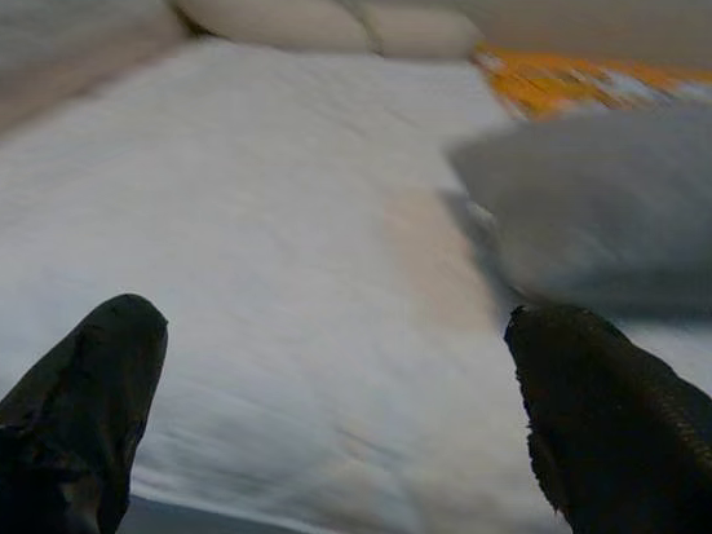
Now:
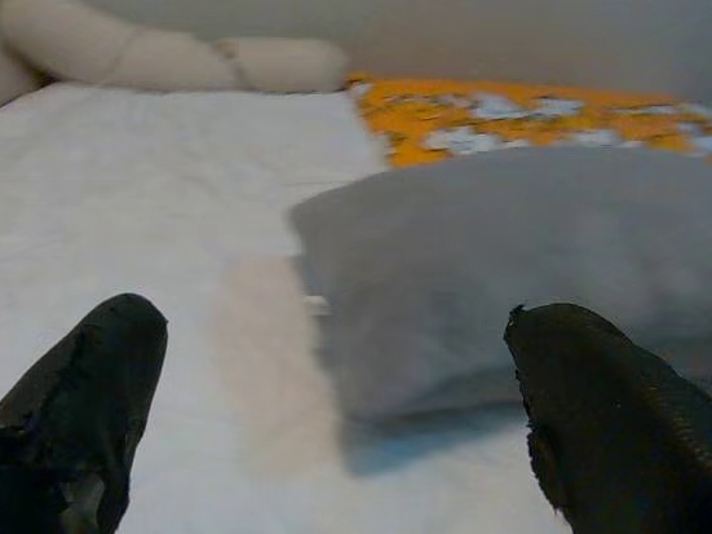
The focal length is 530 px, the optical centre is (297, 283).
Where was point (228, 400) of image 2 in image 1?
[405, 282]
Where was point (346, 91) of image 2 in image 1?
[474, 61]
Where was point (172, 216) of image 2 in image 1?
[332, 152]
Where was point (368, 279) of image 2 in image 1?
[540, 190]
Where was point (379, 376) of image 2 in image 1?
[547, 259]
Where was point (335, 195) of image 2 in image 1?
[498, 134]
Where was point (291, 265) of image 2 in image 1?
[440, 197]
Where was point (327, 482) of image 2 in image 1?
[490, 341]
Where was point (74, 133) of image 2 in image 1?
[233, 81]
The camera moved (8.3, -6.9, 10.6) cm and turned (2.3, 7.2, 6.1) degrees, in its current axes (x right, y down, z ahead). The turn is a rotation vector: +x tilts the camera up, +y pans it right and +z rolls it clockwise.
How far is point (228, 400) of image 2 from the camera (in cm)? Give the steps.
Match in image 1: (405, 282)
Lens distortion: small
Corrected for the turn = (405, 282) rotated by (-2.3, -7.2, -6.1) degrees = (338, 295)
Shift in x = 338 - 228 = 110 px
Pixels from centre = 338 - 297 = 41 px
Depth = (focal length × move right - pixels from centre × move ahead) / shift = (530 × 8.3 - 41 × 10.6) / 110 = (4399 - 434.6) / 110 = 3964.4 / 110 = 36.0 cm
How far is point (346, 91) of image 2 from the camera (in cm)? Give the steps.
Match in image 1: (474, 61)
Lens distortion: small
Corrected for the turn = (474, 61) rotated by (-2.3, -7.2, -6.1) degrees = (378, 79)
Shift in x = 378 - 346 = 32 px
Pixels from centre = 378 - 297 = 81 px
Depth = (focal length × move right - pixels from centre × move ahead) / shift = (530 × 8.3 - 81 × 10.6) / 32 = (4399 - 858.6) / 32 = 3540.4 / 32 = 110.6 cm
